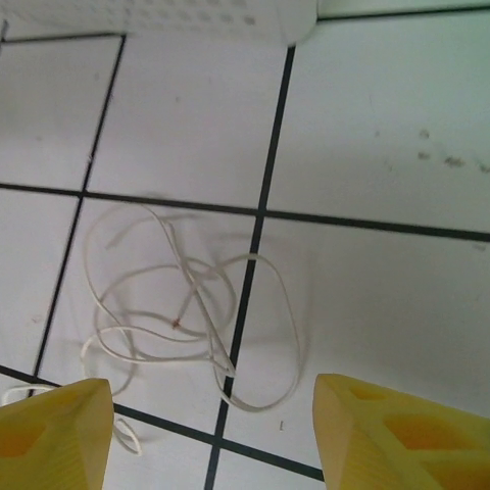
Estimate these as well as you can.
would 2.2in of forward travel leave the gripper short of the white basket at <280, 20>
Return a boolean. True
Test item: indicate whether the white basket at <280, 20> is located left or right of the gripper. Right
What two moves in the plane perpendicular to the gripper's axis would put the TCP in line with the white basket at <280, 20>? 1.2in to the right, then 3.3in up
